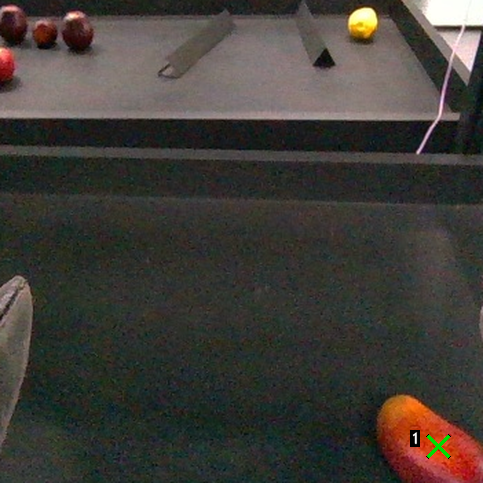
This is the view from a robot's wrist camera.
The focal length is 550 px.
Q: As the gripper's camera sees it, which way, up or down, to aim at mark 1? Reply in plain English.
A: Nudge it down.
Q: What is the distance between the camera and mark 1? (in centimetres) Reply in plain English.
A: The depth is 44.9 centimetres.
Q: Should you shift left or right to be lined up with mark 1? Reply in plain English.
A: Right, as far as I can tell.
